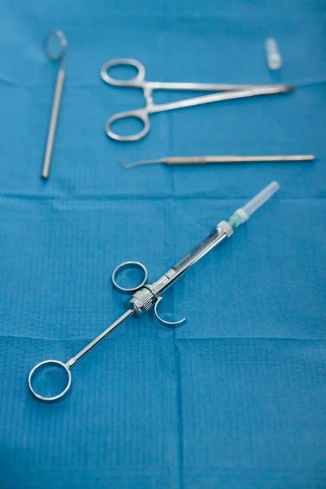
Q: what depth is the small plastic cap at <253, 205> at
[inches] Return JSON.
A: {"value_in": 20.8}
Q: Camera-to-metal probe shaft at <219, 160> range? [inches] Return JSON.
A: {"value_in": 21.6}
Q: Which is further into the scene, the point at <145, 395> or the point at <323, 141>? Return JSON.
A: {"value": "point at <323, 141>"}
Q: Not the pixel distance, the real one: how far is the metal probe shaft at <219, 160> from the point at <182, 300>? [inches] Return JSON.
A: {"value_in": 4.8}
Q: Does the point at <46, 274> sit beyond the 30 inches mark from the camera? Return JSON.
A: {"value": false}
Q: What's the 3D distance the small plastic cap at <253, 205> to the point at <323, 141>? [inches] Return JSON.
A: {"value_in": 3.7}
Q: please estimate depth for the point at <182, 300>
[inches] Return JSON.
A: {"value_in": 19.8}
